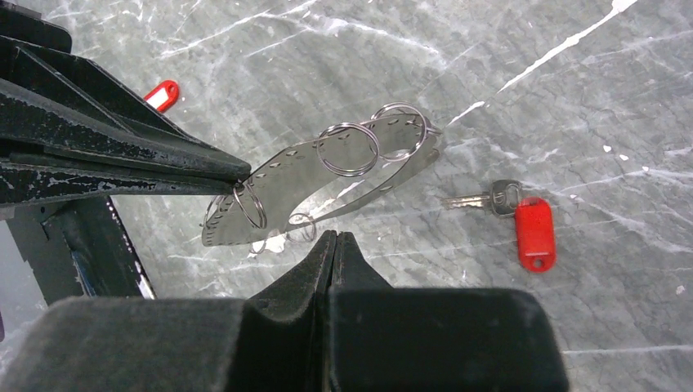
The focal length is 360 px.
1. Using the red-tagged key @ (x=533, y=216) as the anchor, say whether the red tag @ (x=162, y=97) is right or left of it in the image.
left
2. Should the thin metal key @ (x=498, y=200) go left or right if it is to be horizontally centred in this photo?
left
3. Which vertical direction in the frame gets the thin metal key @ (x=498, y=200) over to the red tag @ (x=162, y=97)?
up
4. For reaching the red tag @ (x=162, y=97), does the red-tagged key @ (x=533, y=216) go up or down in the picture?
up
